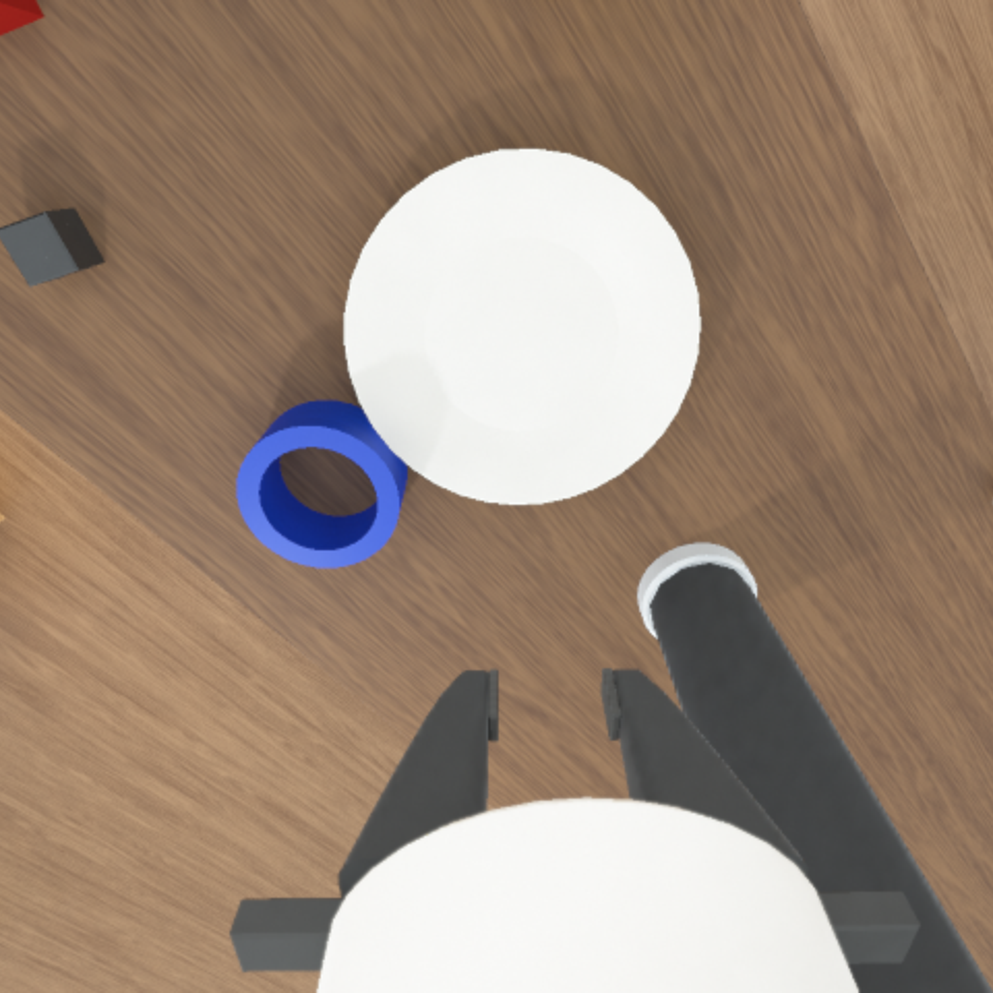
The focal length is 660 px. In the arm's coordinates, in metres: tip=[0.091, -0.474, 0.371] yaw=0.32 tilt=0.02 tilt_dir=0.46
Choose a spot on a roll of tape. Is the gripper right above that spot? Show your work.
Roll of tape: at (301, 522)
Where the gripper would land: (509, 342)
Gap right in the picture ≈ -0.148 m
Gap up in the picture ≈ -0.122 m
Picture right, in the arm's axes = (cos(yaw), sin(yaw)) = (cos(0.32), sin(0.32)) = (0.949, 0.315)
Picture up, in the arm's axes = (-sin(yaw), cos(yaw)) = (-0.315, 0.949)
Move = gap right × picture right + gap up × picture up = -0.148 × (0.949, 0.315) + (-0.122) × (-0.315, 0.949) = (-0.102, -0.162) m
Goal = tip + move = (0.091, -0.474) + (-0.102, -0.162) = (-0.011, -0.636) m
Distance to move = √((-0.102)² + (-0.162)²) = 0.191 m
Lined up (within 0.02 m)? 0.191 ≥ 0.02, so no
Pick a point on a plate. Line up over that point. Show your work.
Plate: at (522, 325)
Where the gripper would land: (509, 342)
Gap right in the picture ≈ 0.008 m
Gap up in the picture ≈ 0.011 m
Picture right, in the arm's axes = (cos(yaw), sin(yaw)) = (cos(0.32), sin(0.32)) = (0.949, 0.315)
Picture up, in the arm's axes = (-sin(yaw), cos(yaw)) = (-0.315, 0.949)
Move = gap right × picture right + gap up × picture up = 0.008 × (0.949, 0.315) + 0.011 × (-0.315, 0.949) = (0.004, 0.013) m
Goal = tip + move = (0.091, -0.474) + (0.004, 0.013) = (0.095, -0.461) m
Distance to move = √(0.004² + 0.013²) = 0.014 m
Lined up already (within 0.02 m)? 0.014 < 0.02, so yes
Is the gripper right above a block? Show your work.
Block: at (50, 245)
Where the gripper would land: (509, 342)
Gap right in the picture ≈ -0.257 m
Gap up in the picture ≈ 0.064 m
Picture right, in the arm's axes = (cos(yaw), sin(yaw)) = (cos(0.32), sin(0.32)) = (0.949, 0.315)
Picture up, in the arm's axes = (-sin(yaw), cos(yaw)) = (-0.315, 0.949)
Move = gap right × picture right + gap up × picture up = -0.257 × (0.949, 0.315) + 0.064 × (-0.315, 0.949) = (-0.264, -0.020) m
Goal = tip + move = (0.091, -0.474) + (-0.264, -0.020) = (-0.173, -0.494) m
Distance to move = √((-0.264)² + (-0.020)²) = 0.265 m
Lined up (within 0.02 m)? 0.265 ≥ 0.02, so no
